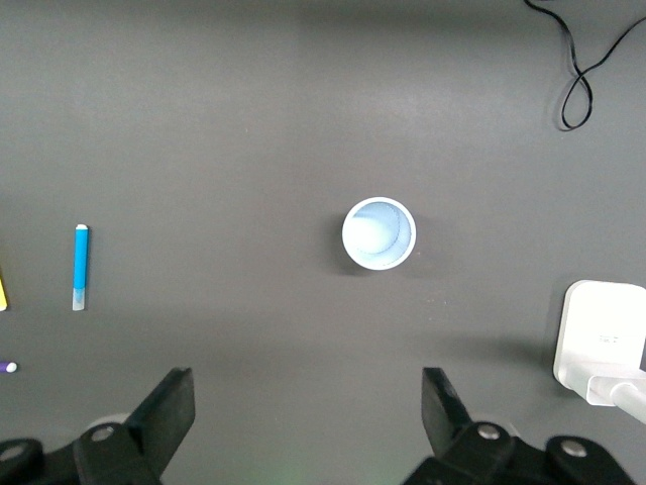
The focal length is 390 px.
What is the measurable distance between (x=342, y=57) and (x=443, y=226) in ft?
0.924

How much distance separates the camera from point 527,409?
23.87 inches

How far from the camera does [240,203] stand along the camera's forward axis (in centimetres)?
57.8

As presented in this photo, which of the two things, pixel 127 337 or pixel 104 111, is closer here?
pixel 104 111

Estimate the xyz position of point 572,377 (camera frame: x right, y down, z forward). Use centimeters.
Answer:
(35.9, 19.4, 56.3)

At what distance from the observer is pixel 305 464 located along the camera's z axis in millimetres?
630

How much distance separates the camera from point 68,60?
559 mm

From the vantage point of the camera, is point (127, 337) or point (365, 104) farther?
point (127, 337)

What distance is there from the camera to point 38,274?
0.603m

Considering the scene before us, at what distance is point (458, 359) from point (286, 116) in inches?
17.58

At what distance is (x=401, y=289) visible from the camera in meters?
0.588

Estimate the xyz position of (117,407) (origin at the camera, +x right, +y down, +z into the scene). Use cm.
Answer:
(-33.7, 26.5, 62.7)

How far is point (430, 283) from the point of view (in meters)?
0.585

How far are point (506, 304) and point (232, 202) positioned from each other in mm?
437

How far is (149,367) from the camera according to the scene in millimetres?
617

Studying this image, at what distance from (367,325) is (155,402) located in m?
0.494

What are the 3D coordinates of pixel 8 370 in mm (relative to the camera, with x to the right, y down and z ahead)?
(-507, 202, 619)

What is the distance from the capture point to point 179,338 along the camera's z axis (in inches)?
23.98

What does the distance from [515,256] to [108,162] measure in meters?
0.620

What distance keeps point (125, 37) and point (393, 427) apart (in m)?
0.708

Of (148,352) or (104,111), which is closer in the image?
(104,111)
